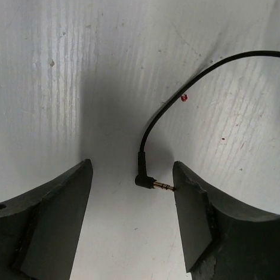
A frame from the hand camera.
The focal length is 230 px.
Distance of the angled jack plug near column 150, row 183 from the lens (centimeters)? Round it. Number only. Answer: 15
